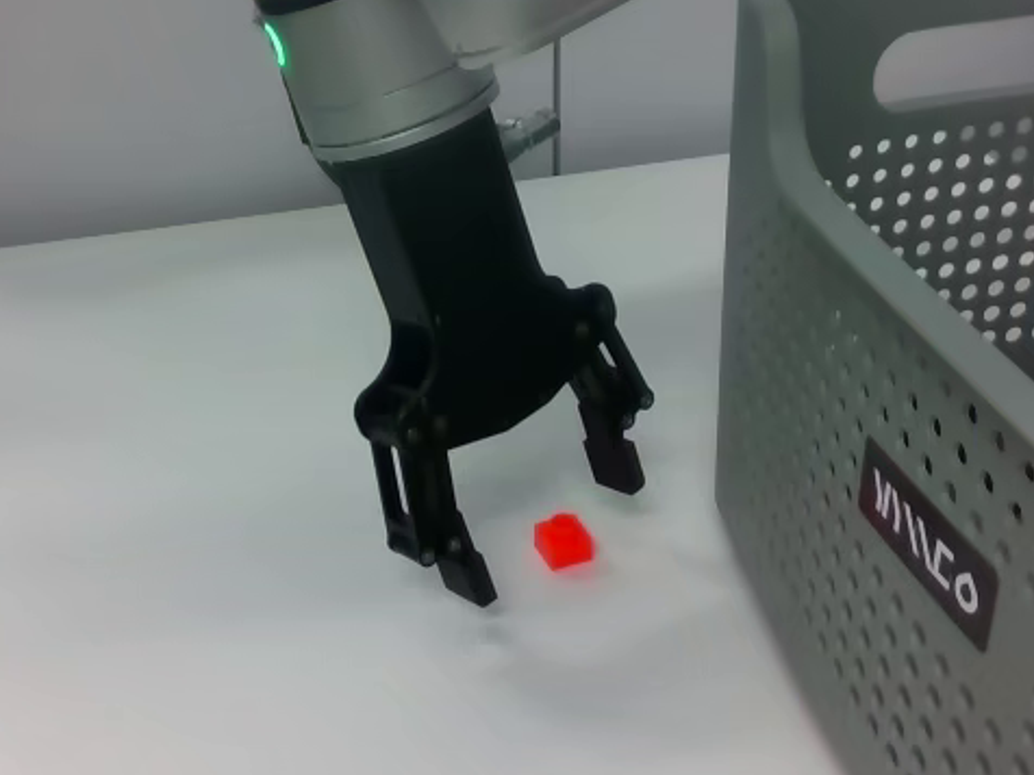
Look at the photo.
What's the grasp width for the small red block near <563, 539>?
0.7 in
